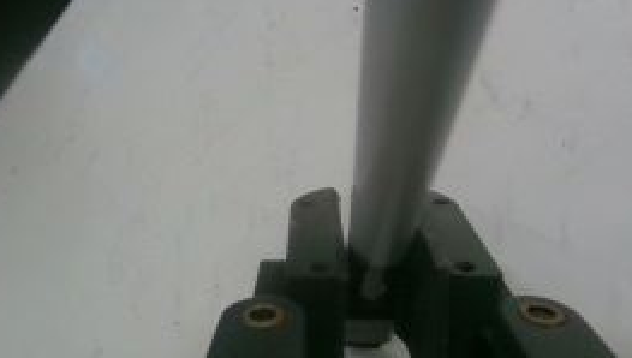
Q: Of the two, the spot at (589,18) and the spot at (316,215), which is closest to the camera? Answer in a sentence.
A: It's the spot at (316,215).
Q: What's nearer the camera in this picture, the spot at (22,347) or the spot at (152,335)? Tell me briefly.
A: The spot at (152,335), it seems.
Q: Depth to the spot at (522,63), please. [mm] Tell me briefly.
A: 138 millimeters from the camera.
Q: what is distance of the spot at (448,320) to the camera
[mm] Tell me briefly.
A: Maybe 73 millimeters.
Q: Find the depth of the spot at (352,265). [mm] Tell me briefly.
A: 88 millimeters from the camera.
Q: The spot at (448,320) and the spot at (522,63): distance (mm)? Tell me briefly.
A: Looks like 90 millimeters.
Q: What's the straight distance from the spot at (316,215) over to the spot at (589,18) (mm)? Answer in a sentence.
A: It's about 94 millimeters.
